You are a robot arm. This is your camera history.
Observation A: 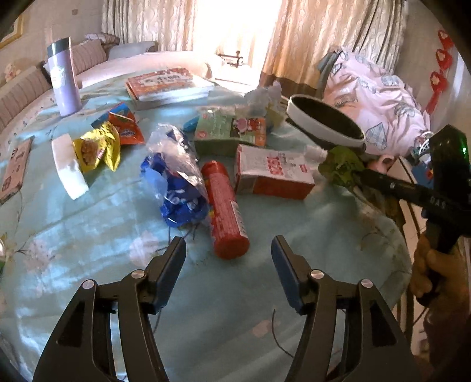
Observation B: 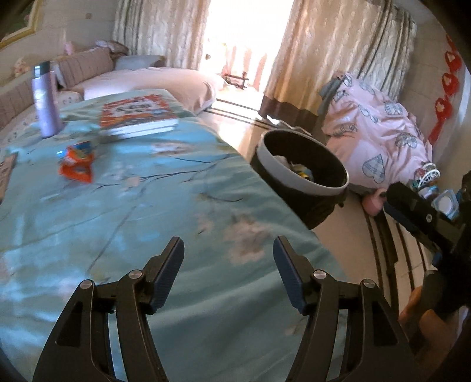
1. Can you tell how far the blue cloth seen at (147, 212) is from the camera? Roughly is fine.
about 21 centimeters
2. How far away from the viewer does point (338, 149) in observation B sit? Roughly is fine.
about 102 centimeters
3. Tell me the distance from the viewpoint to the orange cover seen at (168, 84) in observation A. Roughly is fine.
about 33 centimeters
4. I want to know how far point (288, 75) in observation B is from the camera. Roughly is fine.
about 149 centimeters
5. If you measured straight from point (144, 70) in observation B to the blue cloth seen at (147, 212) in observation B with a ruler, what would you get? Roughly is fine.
about 179 centimeters
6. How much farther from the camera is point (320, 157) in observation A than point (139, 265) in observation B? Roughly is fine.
10 centimeters
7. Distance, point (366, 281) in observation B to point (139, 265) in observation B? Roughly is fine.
about 19 centimeters
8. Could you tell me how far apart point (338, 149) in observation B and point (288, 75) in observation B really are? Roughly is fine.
about 102 centimeters
